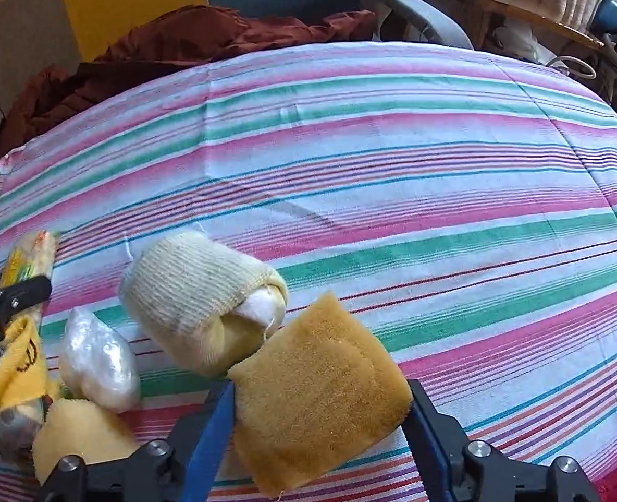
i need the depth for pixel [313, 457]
About 9.4cm
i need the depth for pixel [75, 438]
About 7.8cm
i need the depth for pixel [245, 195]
About 19.9cm
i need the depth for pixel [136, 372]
About 11.9cm
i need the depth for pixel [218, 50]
About 38.2cm
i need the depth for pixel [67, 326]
About 12.3cm
